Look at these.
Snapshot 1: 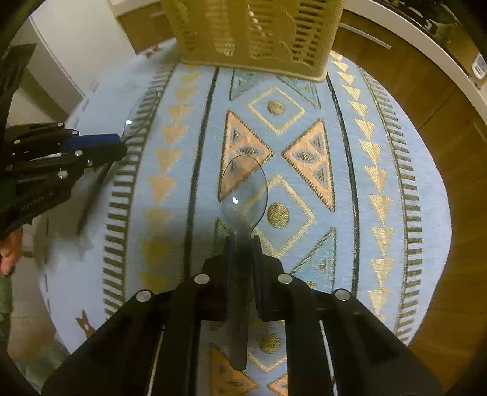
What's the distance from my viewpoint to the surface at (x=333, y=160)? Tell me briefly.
14.5 centimetres.
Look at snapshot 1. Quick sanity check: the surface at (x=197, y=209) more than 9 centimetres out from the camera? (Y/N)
Y
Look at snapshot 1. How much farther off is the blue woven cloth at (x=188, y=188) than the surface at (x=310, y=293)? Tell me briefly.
by 8.0 centimetres
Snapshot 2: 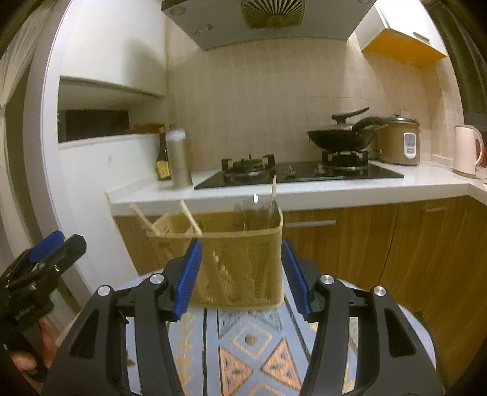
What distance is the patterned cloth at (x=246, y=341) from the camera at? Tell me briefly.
I'd say 20.1 centimetres.
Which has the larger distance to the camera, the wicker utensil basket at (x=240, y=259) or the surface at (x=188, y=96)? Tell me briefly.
The surface at (x=188, y=96) is more distant.
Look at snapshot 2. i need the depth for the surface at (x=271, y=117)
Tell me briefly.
Its depth is about 94.6 centimetres.
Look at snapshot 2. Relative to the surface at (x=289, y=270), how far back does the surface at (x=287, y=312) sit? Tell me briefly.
I'd say 14.3 centimetres.
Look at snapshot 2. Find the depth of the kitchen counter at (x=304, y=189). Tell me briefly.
Around 46.0 centimetres.
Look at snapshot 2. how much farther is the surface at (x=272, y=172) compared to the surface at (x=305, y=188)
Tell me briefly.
23.1 centimetres, approximately.
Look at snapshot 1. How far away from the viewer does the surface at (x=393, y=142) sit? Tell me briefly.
Approximately 14.6 centimetres.
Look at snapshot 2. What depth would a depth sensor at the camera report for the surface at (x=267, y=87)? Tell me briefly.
89.5 centimetres from the camera.
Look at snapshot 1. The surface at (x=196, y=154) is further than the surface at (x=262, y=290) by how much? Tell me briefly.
Around 8.0 centimetres deeper.
